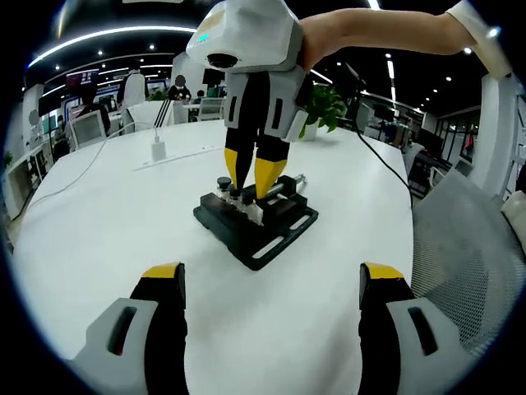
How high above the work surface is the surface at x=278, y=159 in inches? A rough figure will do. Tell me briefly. It's 4 inches up.
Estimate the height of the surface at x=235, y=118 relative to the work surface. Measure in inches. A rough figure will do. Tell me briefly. It's 6 inches up.
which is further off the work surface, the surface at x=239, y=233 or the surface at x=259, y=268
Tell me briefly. The surface at x=239, y=233 is higher.
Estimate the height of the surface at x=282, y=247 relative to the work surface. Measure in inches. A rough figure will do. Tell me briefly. It's 0 inches up.
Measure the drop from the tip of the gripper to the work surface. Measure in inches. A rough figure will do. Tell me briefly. The tips are 2 inches up.
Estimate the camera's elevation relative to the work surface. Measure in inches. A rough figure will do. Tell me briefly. The camera is at 7 inches.
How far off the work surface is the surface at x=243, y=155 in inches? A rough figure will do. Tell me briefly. It's 4 inches up.
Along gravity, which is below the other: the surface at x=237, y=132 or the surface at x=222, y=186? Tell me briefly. The surface at x=222, y=186 is lower.
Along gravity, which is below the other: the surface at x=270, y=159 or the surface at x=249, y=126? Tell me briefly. It's the surface at x=270, y=159.
